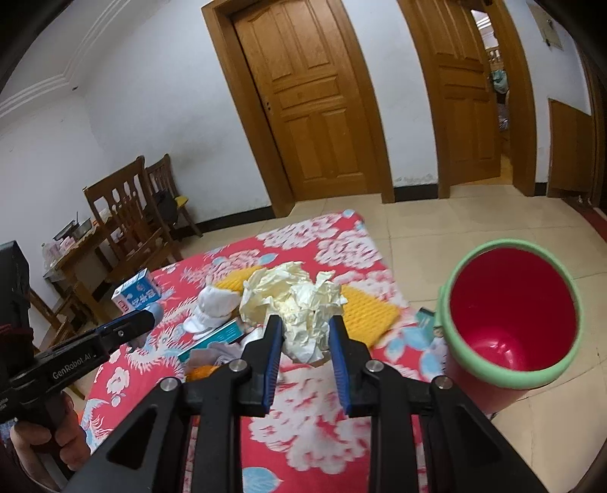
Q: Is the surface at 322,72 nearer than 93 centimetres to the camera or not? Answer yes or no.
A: no
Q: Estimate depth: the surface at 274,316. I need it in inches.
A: Its depth is about 4.6 inches.
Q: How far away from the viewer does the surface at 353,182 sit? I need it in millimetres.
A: 1840 millimetres from the camera.
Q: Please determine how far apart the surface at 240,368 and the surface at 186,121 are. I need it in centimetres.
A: approx 215.2 centimetres
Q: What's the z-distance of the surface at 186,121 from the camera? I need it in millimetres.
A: Depth: 1534 millimetres.
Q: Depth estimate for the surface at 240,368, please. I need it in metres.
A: Roughly 0.076 metres from the viewpoint.
